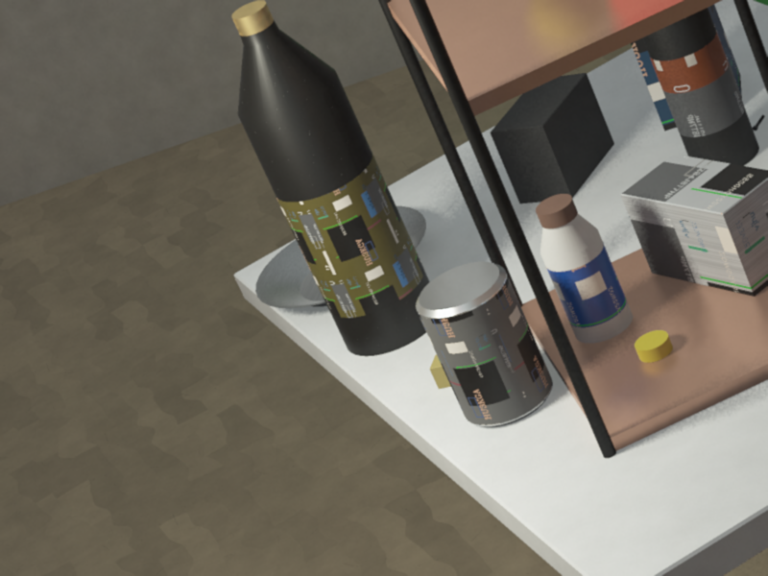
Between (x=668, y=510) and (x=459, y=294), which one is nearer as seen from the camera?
(x=668, y=510)

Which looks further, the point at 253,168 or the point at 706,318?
the point at 253,168

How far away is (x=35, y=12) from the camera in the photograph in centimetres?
504.8

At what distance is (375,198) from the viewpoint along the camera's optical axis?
210.6cm

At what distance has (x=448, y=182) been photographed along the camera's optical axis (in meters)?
2.40

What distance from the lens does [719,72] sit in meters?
2.16

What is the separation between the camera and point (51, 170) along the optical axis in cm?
521.3

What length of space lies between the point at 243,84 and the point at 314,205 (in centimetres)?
11.5

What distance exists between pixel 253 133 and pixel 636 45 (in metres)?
0.40

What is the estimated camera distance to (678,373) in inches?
75.21

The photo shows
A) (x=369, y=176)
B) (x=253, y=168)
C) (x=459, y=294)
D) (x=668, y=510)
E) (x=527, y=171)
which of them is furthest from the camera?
(x=253, y=168)

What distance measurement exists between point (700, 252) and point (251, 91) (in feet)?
1.26

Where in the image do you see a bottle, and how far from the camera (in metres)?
(328, 187), 2.082 metres

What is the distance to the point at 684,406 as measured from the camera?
1872 millimetres

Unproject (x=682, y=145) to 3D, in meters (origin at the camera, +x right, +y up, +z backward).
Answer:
(0.265, 0.127, -2.273)

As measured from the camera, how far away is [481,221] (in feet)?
6.77

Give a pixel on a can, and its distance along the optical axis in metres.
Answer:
(485, 344), 1.933 metres

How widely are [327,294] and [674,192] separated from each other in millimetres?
322

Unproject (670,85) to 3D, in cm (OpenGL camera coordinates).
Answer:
(24.2, 17.1, -216.4)
